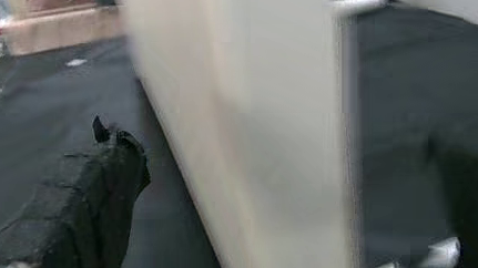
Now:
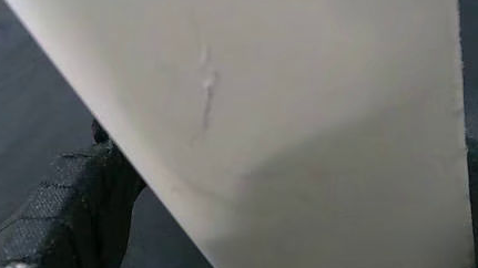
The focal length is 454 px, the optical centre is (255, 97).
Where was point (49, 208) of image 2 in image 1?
on the gripper
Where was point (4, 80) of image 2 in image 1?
[40, 134]
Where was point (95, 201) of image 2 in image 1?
on the gripper
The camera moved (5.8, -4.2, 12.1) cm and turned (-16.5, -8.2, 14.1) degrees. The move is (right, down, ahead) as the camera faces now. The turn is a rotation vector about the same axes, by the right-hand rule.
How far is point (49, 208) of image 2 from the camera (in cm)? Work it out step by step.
Same point in image 1: it moves with the camera, so can't triangulate
Estimated depth ≈ 6.7 cm
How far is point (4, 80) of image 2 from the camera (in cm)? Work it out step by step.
Same point in image 1: (40, 134)
Lens distortion: small
Without the rotation = (40, 134) rotated by (16.5, 8.2, -14.1) degrees = (113, 46)
Shift in x = 113 - 4 = 109 px
Pixels from centre = 113 - 255 = -142 px
Depth = (focal length × move right - pixels from centre × move ahead) / shift = (454 × 5.8 - (-142) × 12.1) / 109 = (2633.2 - (-1718.2)) / 109 = 4351.4 / 109 = 39.9 cm
